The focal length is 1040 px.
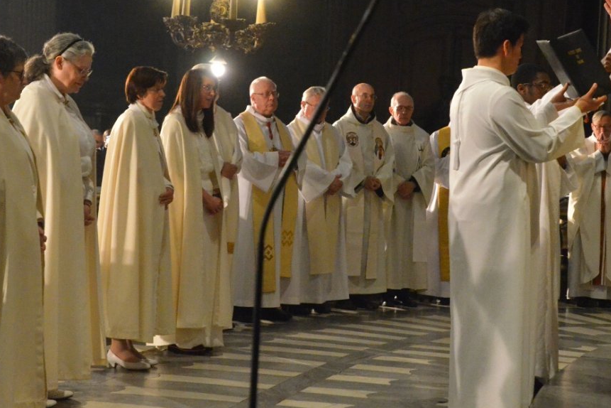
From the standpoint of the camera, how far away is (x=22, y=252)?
15.7 ft

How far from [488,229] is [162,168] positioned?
100 inches

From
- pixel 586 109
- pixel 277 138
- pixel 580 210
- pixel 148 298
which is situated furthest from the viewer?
pixel 580 210

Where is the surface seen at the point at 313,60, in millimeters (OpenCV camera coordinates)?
(117, -2165, 15703)

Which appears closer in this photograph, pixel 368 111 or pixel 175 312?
pixel 175 312

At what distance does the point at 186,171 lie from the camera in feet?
22.9

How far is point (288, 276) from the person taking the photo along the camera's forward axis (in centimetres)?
911

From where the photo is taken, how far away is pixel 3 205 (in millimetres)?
4742

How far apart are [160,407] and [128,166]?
165 centimetres

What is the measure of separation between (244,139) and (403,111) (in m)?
2.21

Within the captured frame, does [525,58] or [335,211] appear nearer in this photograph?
[335,211]

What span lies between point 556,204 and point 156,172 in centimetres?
243

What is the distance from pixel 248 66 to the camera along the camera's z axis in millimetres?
15991

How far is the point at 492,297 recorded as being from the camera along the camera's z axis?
477cm

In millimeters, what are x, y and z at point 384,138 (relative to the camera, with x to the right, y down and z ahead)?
(750, -625, 9918)

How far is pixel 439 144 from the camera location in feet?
32.9

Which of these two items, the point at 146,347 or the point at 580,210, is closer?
the point at 146,347

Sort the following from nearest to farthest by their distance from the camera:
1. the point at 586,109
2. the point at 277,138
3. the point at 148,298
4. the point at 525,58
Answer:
the point at 586,109, the point at 148,298, the point at 277,138, the point at 525,58

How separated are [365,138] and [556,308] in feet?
14.9

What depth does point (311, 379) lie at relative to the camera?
6.24m

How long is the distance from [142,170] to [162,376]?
1250mm

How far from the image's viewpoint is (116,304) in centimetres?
635

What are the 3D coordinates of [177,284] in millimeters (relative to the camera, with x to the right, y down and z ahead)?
(-843, 532, 6940)
